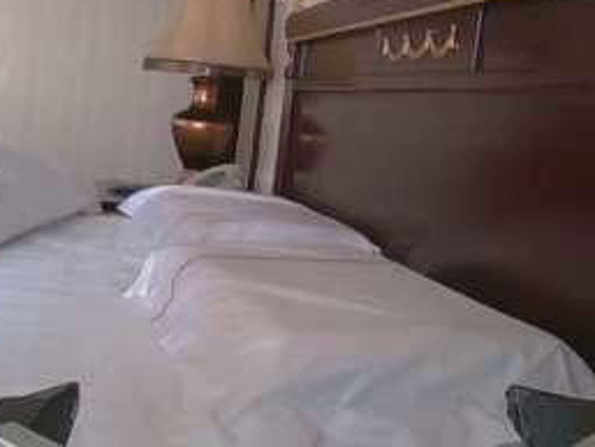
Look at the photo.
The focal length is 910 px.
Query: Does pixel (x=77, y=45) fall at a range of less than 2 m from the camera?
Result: no
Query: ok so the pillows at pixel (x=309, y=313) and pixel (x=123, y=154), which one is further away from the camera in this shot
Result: pixel (x=123, y=154)
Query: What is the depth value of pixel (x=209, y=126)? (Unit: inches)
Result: approx. 117 in
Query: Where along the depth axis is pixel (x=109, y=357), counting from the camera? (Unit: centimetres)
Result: approx. 110 cm
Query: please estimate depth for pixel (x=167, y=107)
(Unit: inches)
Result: approx. 169 in
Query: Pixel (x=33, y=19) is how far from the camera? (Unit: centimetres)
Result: approx. 408 cm
